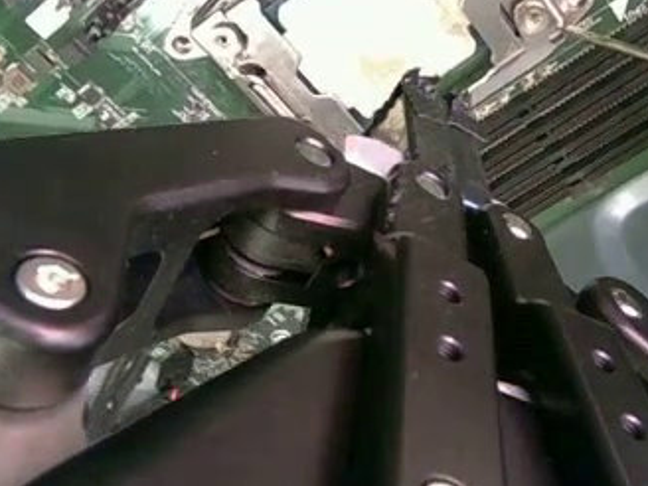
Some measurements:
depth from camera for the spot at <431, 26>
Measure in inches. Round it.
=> approx. 8 inches
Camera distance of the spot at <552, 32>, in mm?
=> approx. 208 millimeters
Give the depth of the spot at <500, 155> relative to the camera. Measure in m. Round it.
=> approx. 0.23 meters
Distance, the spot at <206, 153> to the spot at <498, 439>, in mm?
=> approx. 50 millimeters
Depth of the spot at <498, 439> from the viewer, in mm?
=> approx. 75 millimeters
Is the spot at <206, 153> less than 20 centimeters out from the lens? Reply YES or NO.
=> YES
